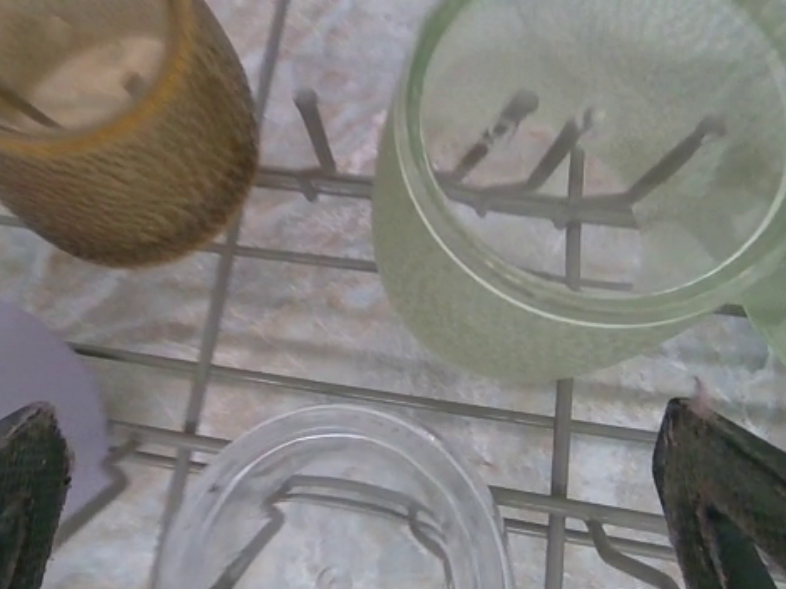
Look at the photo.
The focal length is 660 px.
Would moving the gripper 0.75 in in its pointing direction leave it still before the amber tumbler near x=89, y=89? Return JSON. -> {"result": true}
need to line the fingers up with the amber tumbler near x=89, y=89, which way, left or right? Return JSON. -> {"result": "left"}
